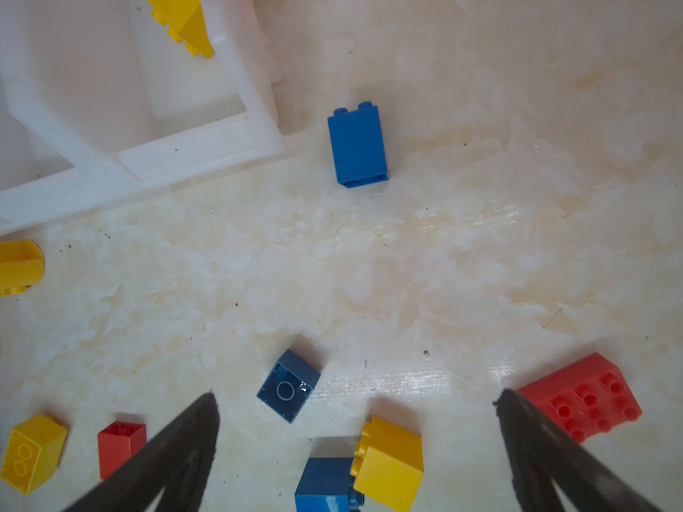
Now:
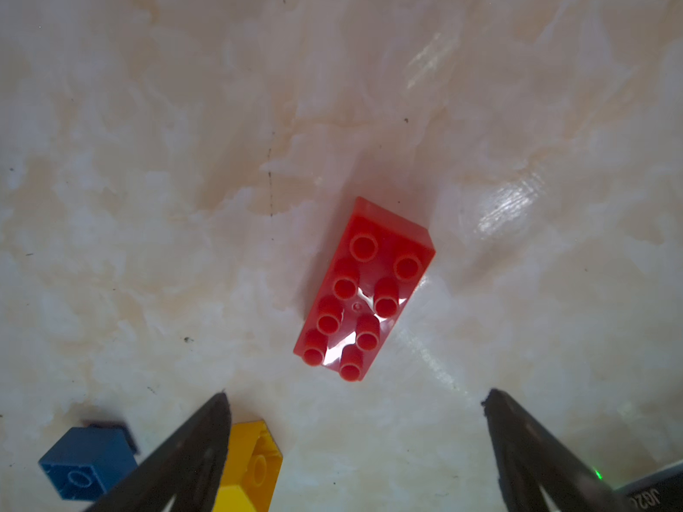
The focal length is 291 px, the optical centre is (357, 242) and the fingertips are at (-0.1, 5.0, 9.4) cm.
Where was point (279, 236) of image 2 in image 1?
[537, 340]
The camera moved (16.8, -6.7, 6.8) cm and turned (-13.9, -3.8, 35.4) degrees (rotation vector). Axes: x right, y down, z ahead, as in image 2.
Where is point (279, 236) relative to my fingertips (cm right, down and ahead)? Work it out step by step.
Match in image 1: (537, 340)
Lens distortion: small
Corrected for the turn = (537, 340) rotated by (13.9, 3.8, -35.4) degrees = (567, 142)
Disparity in x = 567 - 279 = 288 px
Pixels from centre = 567 - 357 = 210 px
Depth = (focal length * move right - pixels from centre * move ahead) / disparity = (291 * 16.8 - 210 * 6.8) / 288 = (4888.8 - 1428) / 288 = 3460.8 / 288 = 12.0 cm
Right of the camera = (x - centre x) * depth / focal length = (279 - 357) * 12.0 / 291 = -3.2 cm
Down from the camera = (y - centre y) * depth / focal length = (236 - 242) * 12.0 / 291 = -0.2 cm
From the fingertips = (right, down, depth) - fingertips = (-3.2, -0.2, 12.0) - (-0.1, 5.0, 9.4) = (-3.1, -5.2, 2.6) cm
Would the fingertips close on that exact spot? no
